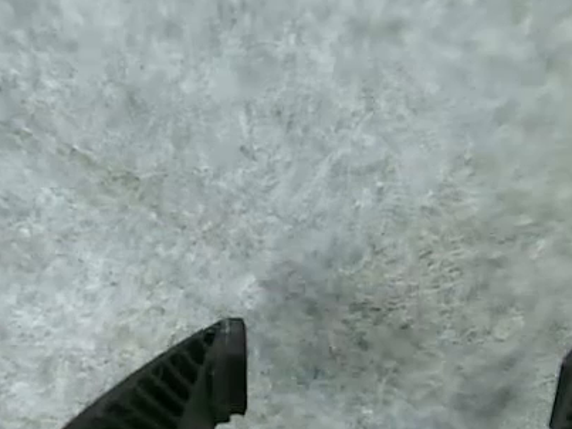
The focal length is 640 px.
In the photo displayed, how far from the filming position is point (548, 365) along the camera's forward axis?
144 mm

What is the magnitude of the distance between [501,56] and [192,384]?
8.7cm

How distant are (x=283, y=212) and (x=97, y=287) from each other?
43 millimetres

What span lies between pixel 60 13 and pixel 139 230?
0.148 ft

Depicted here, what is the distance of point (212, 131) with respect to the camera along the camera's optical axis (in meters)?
0.131

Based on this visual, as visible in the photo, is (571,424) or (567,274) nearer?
(571,424)

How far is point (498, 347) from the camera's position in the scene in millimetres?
142

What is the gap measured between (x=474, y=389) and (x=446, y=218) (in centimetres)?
4.0

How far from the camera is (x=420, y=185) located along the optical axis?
136 mm

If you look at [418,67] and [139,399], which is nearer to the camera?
[139,399]

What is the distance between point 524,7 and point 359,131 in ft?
0.129

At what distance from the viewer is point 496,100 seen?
0.132 meters

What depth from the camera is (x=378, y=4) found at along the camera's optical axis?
12.7cm

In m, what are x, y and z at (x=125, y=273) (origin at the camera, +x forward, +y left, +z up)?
(0.137, 0.034, -0.013)

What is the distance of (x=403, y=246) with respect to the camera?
13.9 cm

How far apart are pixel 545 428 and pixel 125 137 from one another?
11.3 centimetres

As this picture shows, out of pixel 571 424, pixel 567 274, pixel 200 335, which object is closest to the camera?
pixel 571 424

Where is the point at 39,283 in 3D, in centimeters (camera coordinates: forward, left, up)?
(13.7, 5.3, -1.5)

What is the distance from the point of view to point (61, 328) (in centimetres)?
14.0

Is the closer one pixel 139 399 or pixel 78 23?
pixel 139 399

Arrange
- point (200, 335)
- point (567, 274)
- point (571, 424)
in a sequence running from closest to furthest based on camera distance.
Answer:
1. point (571, 424)
2. point (200, 335)
3. point (567, 274)

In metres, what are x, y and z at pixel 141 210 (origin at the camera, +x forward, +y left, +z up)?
(0.134, 0.030, 0.001)

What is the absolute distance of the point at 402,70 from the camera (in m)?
0.130
